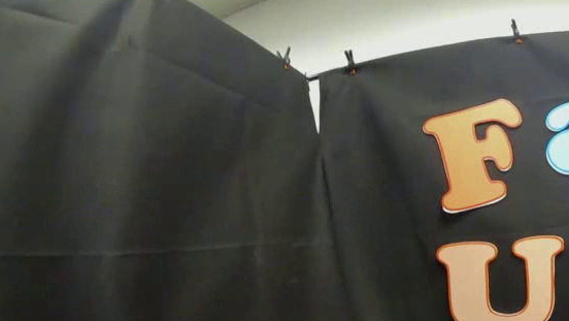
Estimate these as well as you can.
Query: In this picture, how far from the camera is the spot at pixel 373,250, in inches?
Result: Looks like 35.0 inches.
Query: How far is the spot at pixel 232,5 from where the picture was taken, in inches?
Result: Estimated at 77.1 inches.
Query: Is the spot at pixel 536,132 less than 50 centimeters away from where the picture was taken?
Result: no
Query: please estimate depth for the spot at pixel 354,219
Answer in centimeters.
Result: Roughly 92.3 centimeters.
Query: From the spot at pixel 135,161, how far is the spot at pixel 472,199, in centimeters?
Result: Somewhere around 78.0 centimeters.
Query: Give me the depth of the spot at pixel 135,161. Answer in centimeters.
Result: Approximately 49.6 centimeters.
